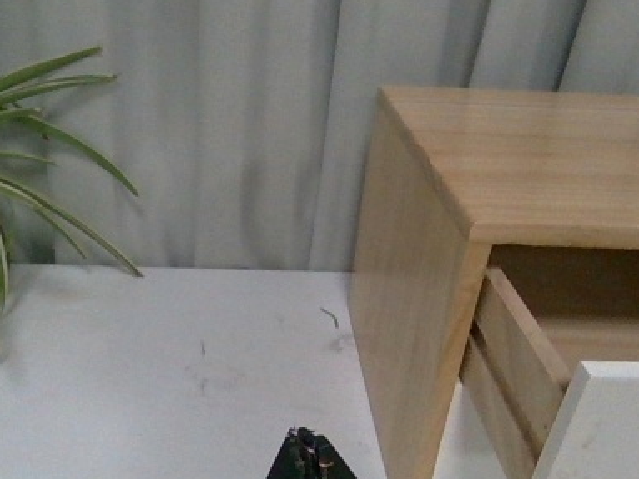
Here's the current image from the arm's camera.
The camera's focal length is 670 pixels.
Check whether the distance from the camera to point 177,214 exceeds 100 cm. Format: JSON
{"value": false}
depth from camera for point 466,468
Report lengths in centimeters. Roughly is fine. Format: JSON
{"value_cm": 39}
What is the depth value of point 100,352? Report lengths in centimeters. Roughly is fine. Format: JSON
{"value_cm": 54}
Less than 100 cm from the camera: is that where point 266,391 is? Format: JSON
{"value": true}
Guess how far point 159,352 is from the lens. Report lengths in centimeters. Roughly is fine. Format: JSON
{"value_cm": 55}
